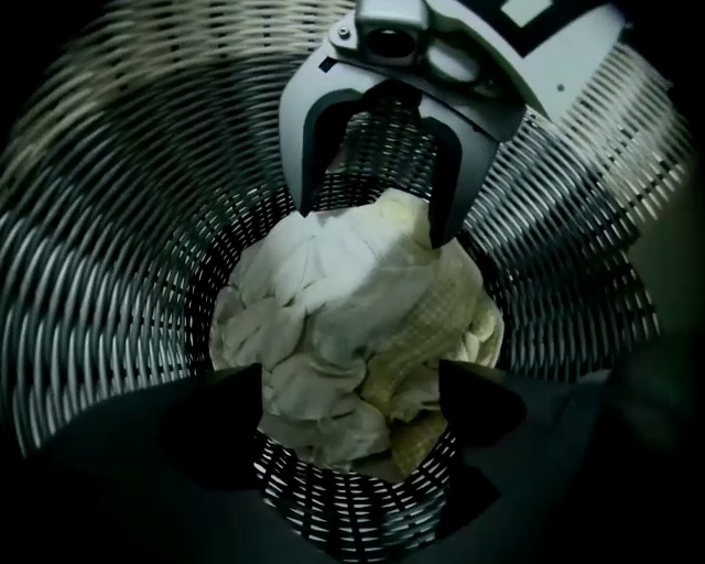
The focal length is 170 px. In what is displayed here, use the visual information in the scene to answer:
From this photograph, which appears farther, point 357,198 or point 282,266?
point 357,198

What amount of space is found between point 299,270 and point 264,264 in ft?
0.140

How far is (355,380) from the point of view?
135 millimetres

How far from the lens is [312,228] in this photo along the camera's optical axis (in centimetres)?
18.0

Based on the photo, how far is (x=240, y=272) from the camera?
0.569ft

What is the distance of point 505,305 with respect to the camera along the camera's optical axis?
6.12 inches

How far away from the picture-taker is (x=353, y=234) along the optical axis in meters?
0.185

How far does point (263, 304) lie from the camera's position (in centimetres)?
16.1

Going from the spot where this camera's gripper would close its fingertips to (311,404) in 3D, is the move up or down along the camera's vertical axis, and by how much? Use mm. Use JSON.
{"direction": "down", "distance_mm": 50}

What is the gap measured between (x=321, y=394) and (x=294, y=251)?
0.472 feet

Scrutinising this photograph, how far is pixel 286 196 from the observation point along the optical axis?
19.0 cm

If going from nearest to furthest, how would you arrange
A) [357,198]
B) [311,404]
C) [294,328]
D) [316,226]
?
[311,404] < [294,328] < [316,226] < [357,198]

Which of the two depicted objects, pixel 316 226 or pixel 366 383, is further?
pixel 316 226

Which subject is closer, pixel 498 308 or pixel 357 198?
pixel 498 308

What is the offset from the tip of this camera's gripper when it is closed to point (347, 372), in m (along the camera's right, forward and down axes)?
(-0.012, 0.027, 0.026)

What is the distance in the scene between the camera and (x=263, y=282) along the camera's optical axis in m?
0.171

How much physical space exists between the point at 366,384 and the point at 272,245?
0.574 ft

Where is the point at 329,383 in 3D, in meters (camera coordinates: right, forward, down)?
(-0.019, 0.131, 0.088)

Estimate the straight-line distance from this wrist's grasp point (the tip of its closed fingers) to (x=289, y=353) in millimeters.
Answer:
74

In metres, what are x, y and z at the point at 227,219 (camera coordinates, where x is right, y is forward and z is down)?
(-0.135, 0.149, -0.070)

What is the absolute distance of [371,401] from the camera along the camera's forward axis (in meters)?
0.133

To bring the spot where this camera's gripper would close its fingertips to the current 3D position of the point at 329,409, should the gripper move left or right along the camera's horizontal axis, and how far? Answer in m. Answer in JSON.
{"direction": "left", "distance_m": 0.026}

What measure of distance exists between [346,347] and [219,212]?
185 mm

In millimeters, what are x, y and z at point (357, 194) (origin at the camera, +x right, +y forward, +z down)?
(9, 227, -132)

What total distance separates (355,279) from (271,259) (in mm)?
95

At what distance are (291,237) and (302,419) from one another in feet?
0.591

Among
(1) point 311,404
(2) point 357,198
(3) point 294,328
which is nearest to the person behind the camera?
(1) point 311,404
